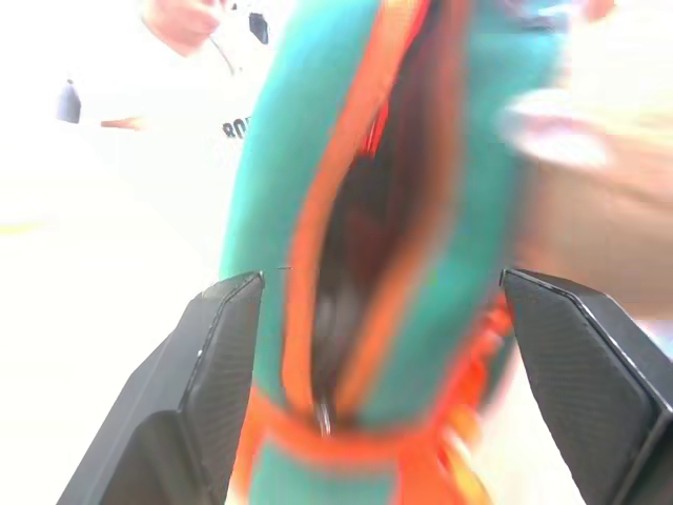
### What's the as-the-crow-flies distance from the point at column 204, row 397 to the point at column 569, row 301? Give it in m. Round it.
0.07

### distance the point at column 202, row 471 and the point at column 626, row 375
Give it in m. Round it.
0.07

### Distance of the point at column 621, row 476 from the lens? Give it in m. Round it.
0.06

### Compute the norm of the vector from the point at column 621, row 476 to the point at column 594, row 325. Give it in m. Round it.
0.02

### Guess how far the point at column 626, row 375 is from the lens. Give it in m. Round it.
0.06

